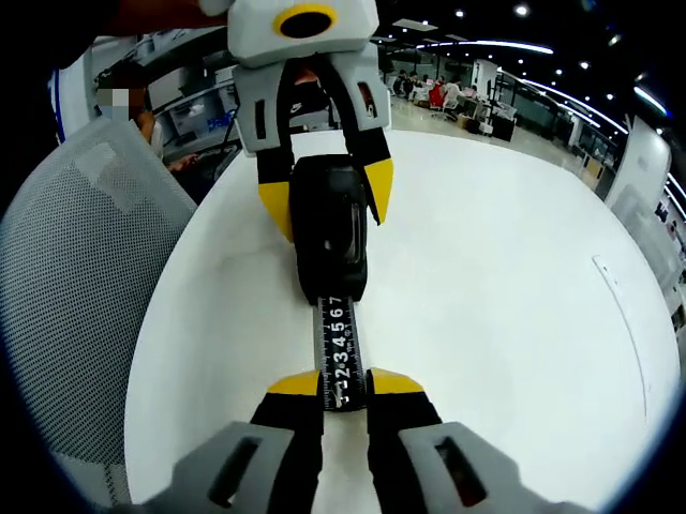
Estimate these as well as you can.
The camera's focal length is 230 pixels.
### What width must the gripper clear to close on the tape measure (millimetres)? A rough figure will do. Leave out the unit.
24

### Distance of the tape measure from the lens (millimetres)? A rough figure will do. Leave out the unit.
128

